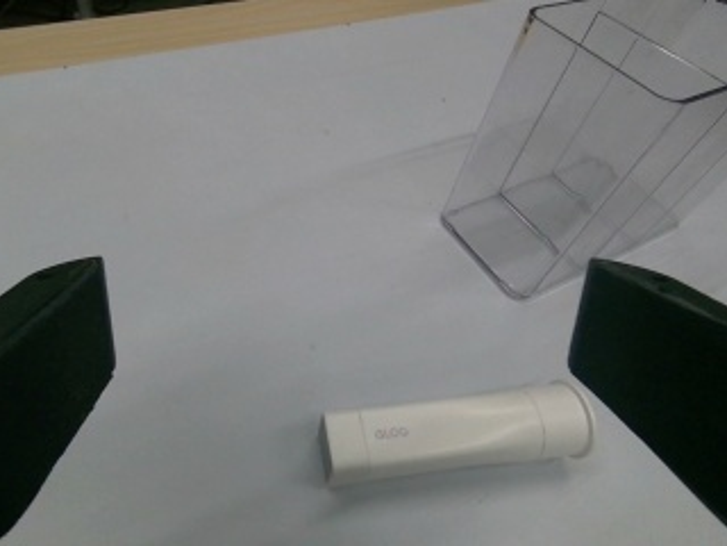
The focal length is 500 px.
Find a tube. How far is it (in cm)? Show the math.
Pixel: (457, 433)
Edge pixels: (322, 450), (590, 416)
Size in the image = √((590 − 322)² + (450 − 416)²) = 270 px
Actual size ≈ 9.0 cm
Depth = focal length × actual size / size in the image = 500 × 9.0 / 270 = 16.7 cm
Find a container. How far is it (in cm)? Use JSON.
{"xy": [612, 146], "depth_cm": 16.4}
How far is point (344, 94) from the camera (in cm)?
30.9
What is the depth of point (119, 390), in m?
0.177
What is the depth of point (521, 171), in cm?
19.9
